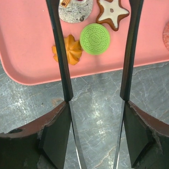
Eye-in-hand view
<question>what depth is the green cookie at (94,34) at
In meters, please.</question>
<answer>0.22 m</answer>
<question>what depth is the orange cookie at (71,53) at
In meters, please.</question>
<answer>0.22 m</answer>
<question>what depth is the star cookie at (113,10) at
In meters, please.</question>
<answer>0.21 m</answer>
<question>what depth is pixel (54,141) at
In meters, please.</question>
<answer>0.09 m</answer>
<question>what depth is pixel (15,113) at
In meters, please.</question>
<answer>0.24 m</answer>
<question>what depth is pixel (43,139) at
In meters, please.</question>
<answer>0.07 m</answer>
